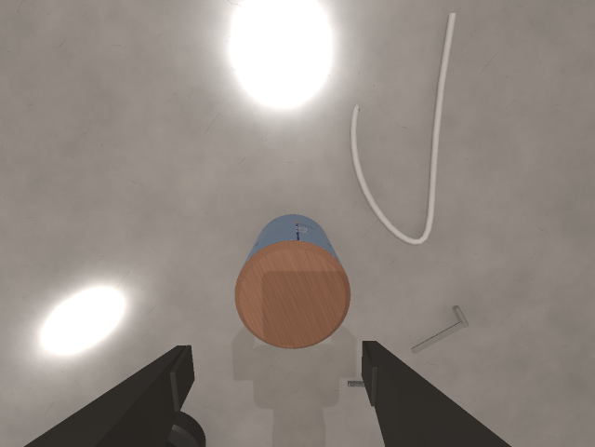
From the tips of the fingers, how far forward along the approach axis is the hex key at 443,333?
[A] 28 mm
[B] 50 mm
[C] 88 mm
[D] 155 mm
D
how far till the fingertips are even with the can at 292,285
[A] 11 mm
[B] 18 mm
[C] 30 mm
[D] 48 mm
D
How far do I shift left or right to line up with the hex key at 443,333?
[A] 167 mm to the right
[B] 167 mm to the left
A
